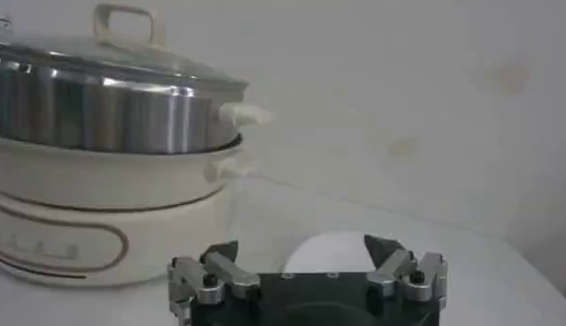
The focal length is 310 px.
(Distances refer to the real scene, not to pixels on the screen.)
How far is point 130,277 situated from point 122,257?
0.027 metres

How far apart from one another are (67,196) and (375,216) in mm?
524

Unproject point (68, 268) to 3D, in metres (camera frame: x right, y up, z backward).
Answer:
(-0.201, -0.098, -0.288)

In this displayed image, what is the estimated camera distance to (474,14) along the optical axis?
54.4 cm

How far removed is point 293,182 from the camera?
70.1 centimetres

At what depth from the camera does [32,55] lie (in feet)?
0.797

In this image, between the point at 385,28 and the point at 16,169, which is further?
the point at 385,28

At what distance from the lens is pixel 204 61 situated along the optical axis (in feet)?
2.300

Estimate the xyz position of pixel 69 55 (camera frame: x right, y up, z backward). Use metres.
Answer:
(-0.168, 0.084, -0.246)

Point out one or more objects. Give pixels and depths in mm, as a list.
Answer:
- steamer (105, 171): 271 mm
- cover (124, 61): 263 mm

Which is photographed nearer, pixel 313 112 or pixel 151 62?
pixel 151 62

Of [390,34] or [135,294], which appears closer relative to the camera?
[135,294]

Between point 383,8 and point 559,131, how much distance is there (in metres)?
0.393

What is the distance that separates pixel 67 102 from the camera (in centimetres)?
25.1

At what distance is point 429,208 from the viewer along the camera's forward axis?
2.106 feet

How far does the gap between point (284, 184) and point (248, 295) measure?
0.584 meters

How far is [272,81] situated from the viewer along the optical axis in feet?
2.196

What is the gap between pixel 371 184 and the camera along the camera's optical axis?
66.0 centimetres
